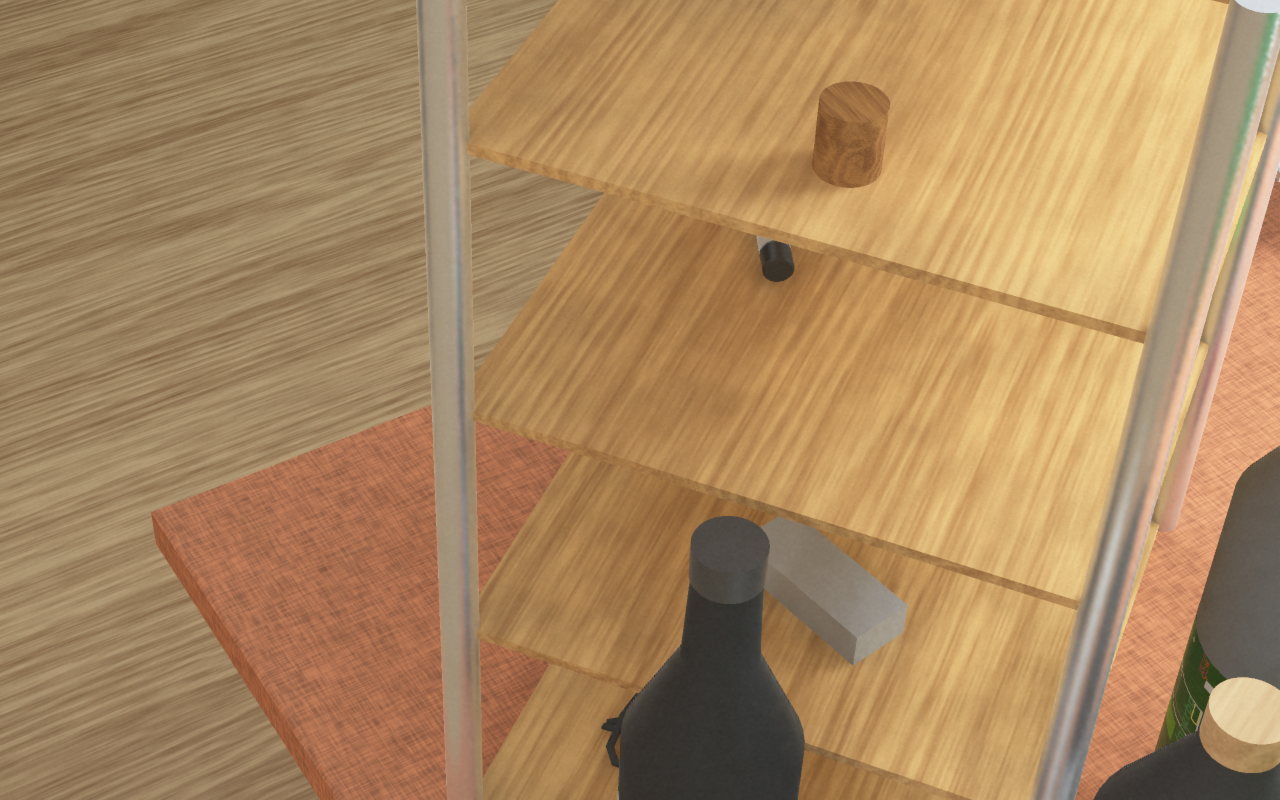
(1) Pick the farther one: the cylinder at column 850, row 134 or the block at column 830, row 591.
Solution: It's the block.
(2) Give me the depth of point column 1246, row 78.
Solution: The depth is 0.677 meters.
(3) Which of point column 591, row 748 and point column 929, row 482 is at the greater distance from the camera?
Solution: That would be point column 591, row 748.
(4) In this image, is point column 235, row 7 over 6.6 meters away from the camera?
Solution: nope
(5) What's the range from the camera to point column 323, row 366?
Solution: That's 2.334 meters.
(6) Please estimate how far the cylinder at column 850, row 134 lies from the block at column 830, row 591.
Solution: roughly 0.281 meters
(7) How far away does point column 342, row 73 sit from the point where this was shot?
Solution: That's 2.730 meters.
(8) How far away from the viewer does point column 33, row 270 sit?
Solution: It's 2.433 meters away.
